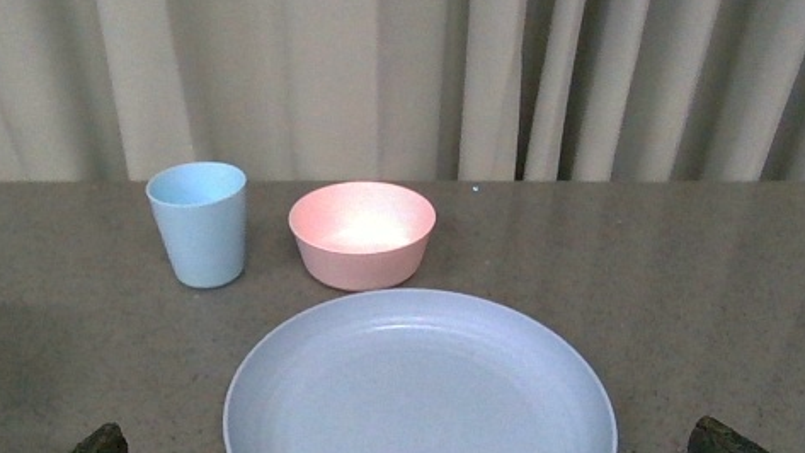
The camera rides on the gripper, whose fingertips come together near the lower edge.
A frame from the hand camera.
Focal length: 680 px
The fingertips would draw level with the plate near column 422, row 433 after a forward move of 23 centimeters.
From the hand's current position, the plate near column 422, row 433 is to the right.
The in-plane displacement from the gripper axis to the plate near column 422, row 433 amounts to 4 centimeters to the right and 21 centimeters down.
